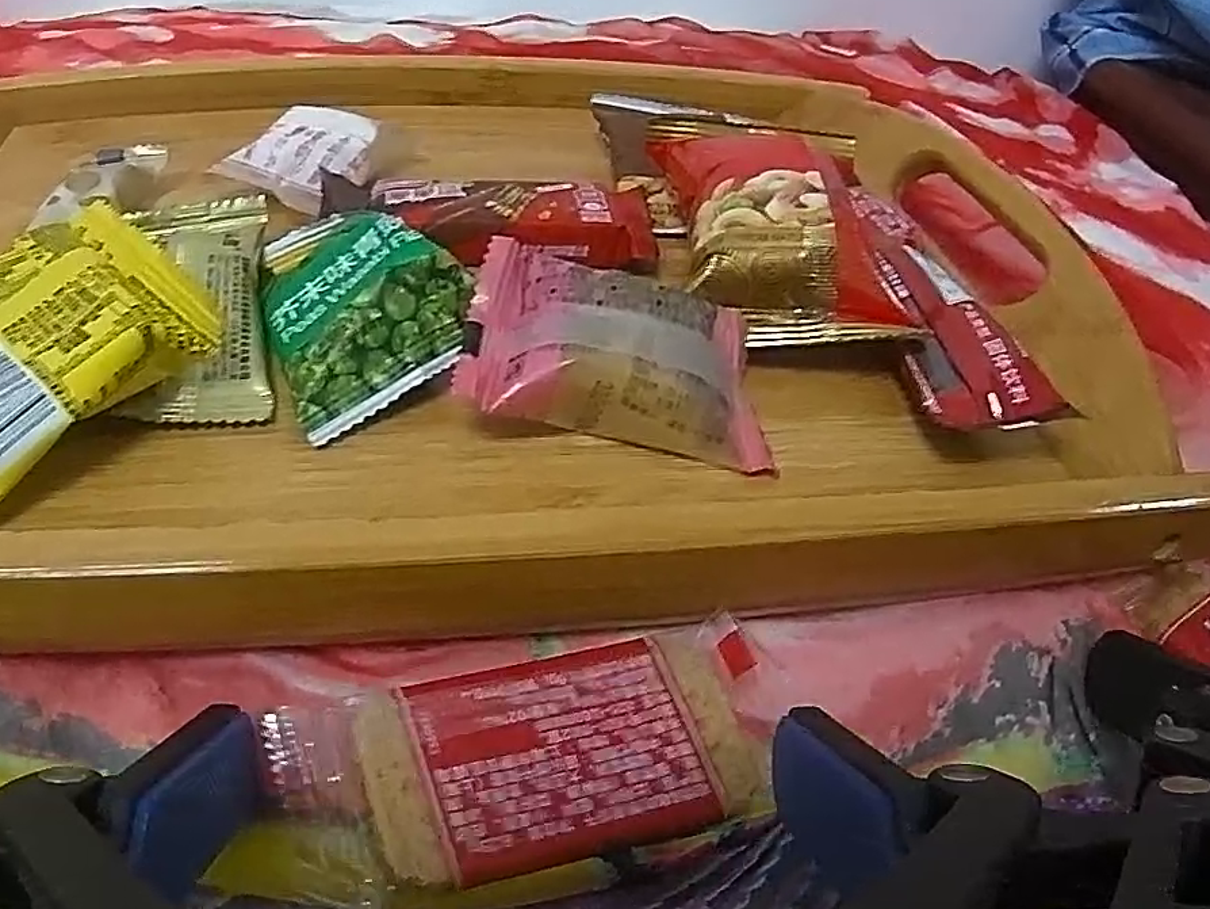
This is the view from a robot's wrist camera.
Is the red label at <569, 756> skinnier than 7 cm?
yes
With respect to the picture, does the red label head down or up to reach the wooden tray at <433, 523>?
up
